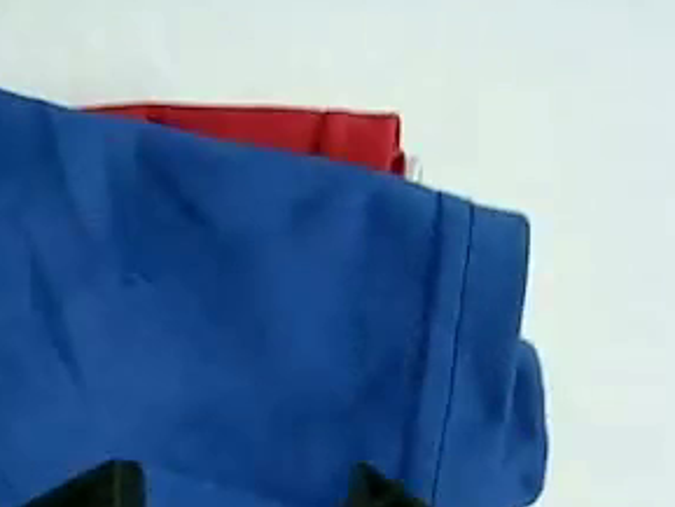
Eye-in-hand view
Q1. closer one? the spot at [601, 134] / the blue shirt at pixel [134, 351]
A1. blue shirt at pixel [134, 351]

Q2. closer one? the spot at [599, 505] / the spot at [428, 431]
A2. spot at [428, 431]

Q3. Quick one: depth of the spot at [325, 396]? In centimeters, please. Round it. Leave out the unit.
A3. 24

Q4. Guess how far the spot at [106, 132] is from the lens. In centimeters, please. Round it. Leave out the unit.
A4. 25

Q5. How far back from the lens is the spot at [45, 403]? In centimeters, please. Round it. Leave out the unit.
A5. 23

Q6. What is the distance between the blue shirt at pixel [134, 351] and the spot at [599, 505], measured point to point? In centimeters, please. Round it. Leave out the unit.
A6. 17

